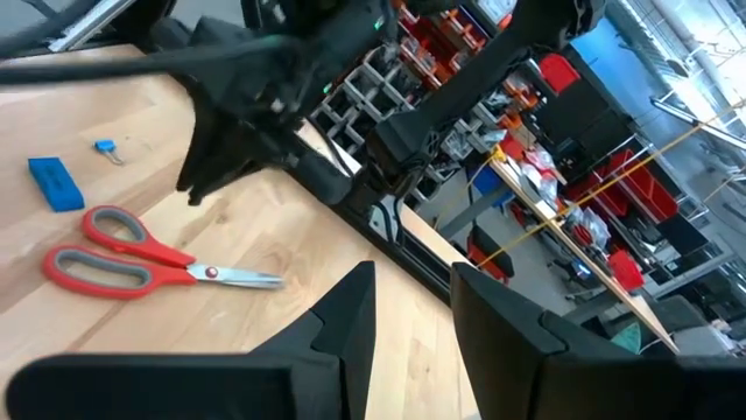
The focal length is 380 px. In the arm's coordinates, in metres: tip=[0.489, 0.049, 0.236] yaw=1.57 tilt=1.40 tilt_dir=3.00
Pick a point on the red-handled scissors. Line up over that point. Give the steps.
Red-handled scissors: at (171, 268)
Spot straight below the gripper: below the image
Error right in the image ≈ -0.050 m
Error up in the image ≈ 0.158 m
Image right, in the arm's axes = (cos(yaw), sin(yaw)) = (cos(1.57), sin(1.57)) = (0.001, 1.000)
Image up, in the arm's axes = (-sin(yaw), cos(yaw)) = (-1.000, 0.001)
Move = error right · image right + error up · image up = -0.050 · (0.001, 1.000) + 0.158 · (-1.000, 0.001) = (-0.158, -0.050) m
Target = tip + move = (0.489, 0.049) + (-0.158, -0.050) = (0.331, -0.001) m
Length of the move = √((-0.158)² + (-0.050)²) = 0.166 m
Lined up to begin with (within 0.02 m)? 0.166 ≥ 0.02, so no
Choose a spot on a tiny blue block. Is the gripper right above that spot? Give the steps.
Tiny blue block: at (53, 179)
Spot straight below the gripper: below the image
Error right in the image ≈ -0.161 m
Error up in the image ≈ 0.178 m
Image right, in the arm's axes = (cos(yaw), sin(yaw)) = (cos(1.57), sin(1.57)) = (0.001, 1.000)
Image up, in the arm's axes = (-sin(yaw), cos(yaw)) = (-1.000, 0.001)
Move = error right · image right + error up · image up = -0.161 · (0.001, 1.000) + 0.178 · (-1.000, 0.001) = (-0.178, -0.161) m
Target = tip + move = (0.489, 0.049) + (-0.178, -0.161) = (0.311, -0.112) m
Length of the move = √((-0.178)² + (-0.161)²) = 0.240 m
Lined up (within 0.02 m)? 0.240 ≥ 0.02, so no
